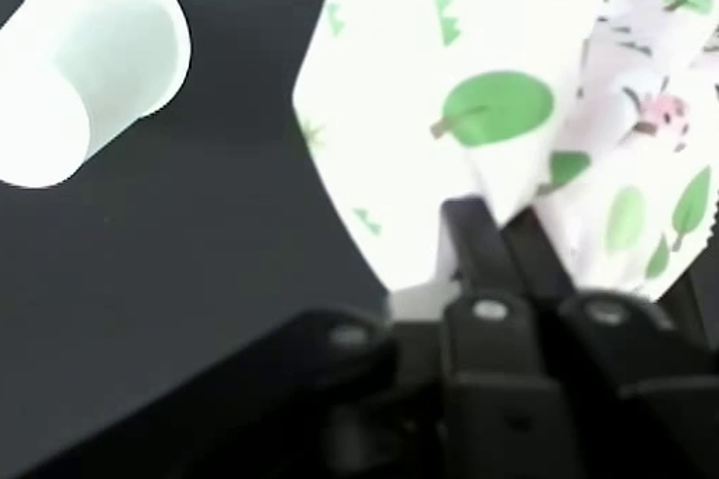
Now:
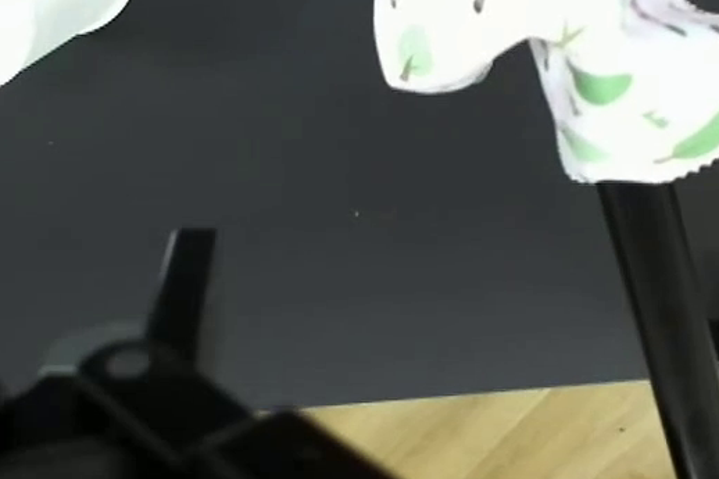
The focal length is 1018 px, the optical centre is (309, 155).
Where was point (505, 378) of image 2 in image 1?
hidden
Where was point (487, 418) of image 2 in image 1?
hidden
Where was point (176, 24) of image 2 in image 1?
[225, 108]
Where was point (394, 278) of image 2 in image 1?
hidden
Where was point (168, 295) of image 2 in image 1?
on the gripper
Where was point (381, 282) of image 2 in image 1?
hidden
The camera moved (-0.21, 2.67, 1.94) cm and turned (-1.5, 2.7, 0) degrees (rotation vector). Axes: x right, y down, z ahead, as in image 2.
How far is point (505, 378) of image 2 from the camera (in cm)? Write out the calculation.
In image 1: hidden, so can't triangulate
Depth by eye ≈ 58.5 cm
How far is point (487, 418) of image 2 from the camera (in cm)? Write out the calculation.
In image 1: hidden, so can't triangulate
Depth by eye ≈ 159.7 cm
